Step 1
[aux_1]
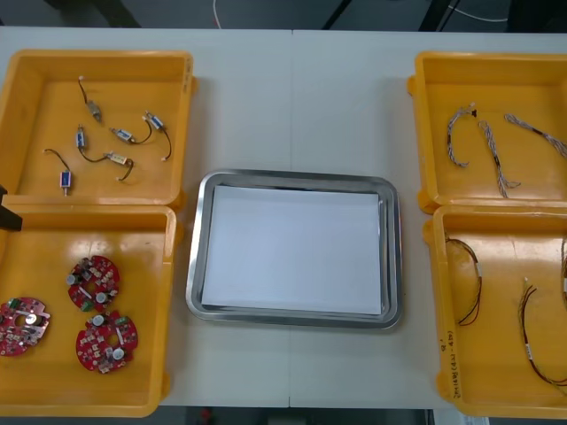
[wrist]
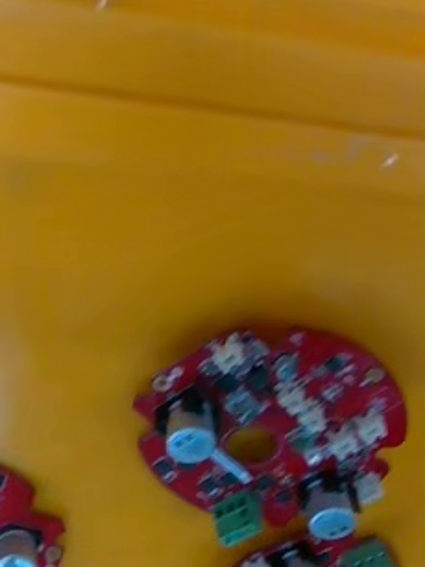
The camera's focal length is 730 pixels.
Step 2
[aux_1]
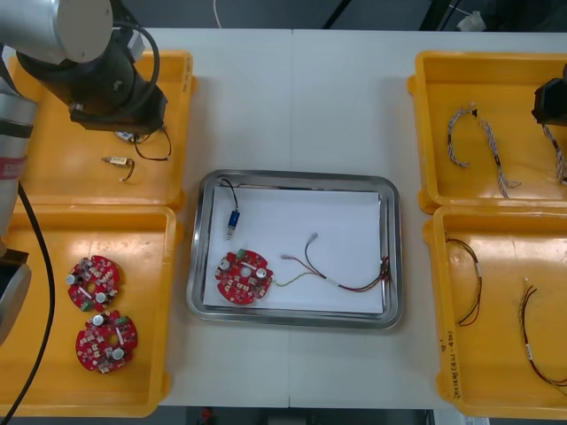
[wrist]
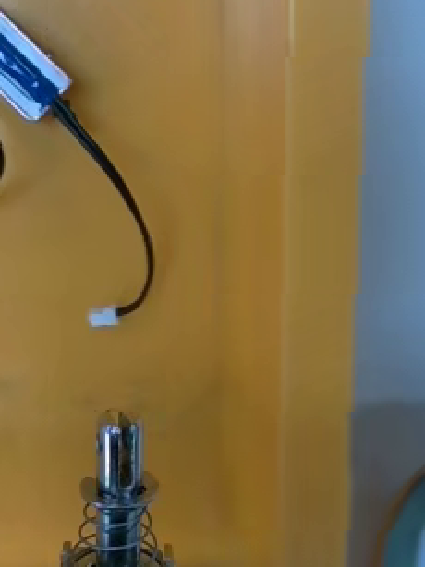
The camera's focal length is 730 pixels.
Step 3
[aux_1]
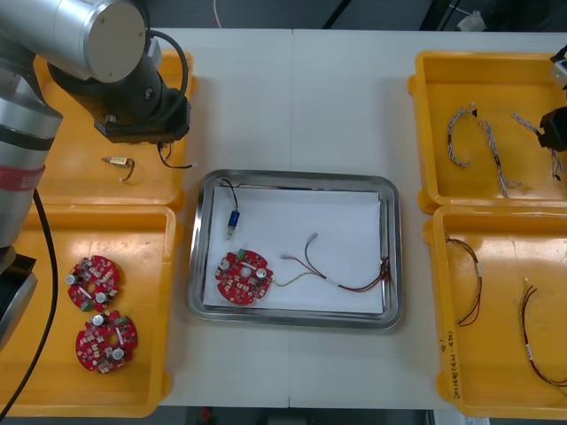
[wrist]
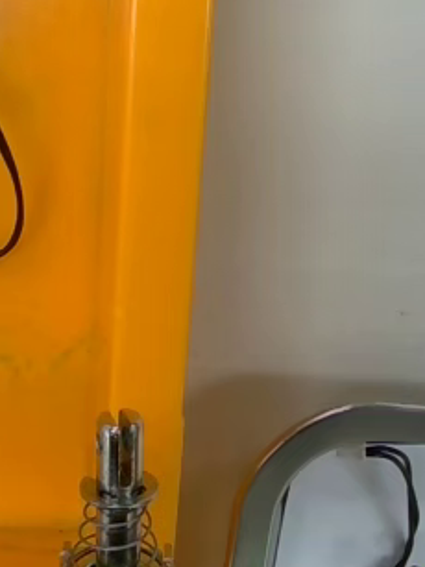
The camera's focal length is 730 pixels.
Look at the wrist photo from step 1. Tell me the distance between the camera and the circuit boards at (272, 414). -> I'd say 25.2 centimetres.
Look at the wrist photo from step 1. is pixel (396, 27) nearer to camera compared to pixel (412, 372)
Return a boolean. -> true
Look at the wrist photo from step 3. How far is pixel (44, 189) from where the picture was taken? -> Pixel (44, 189) sits about 20.5 centimetres away.
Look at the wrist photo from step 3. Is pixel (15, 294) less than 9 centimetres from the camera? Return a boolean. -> false
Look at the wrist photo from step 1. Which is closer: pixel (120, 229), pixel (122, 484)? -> Pixel (120, 229) is closest.
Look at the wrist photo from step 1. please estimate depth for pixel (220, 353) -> 23.0 centimetres or so.
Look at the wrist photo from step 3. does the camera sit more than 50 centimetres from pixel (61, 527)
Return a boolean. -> false
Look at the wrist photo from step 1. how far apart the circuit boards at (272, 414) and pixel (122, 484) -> I get 6.4 centimetres.
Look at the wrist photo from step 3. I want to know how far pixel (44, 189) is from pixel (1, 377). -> That's roughly 6.1 centimetres.
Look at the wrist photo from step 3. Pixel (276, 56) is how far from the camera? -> I'd say 20.6 centimetres.
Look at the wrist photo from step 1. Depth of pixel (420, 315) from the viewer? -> Roughly 25.7 centimetres from the viewpoint.
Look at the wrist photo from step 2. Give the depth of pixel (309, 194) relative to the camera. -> I'd estimate 14.9 centimetres.
